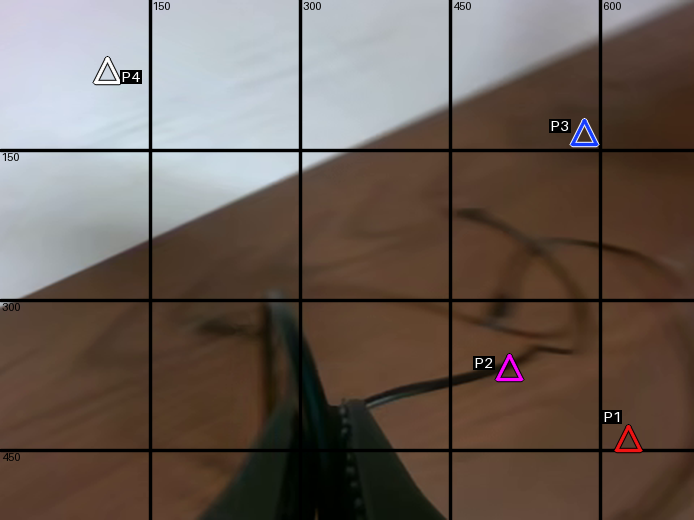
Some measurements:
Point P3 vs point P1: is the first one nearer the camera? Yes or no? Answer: no
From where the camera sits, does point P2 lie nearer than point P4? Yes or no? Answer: no
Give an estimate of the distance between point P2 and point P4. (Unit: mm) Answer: 422 mm
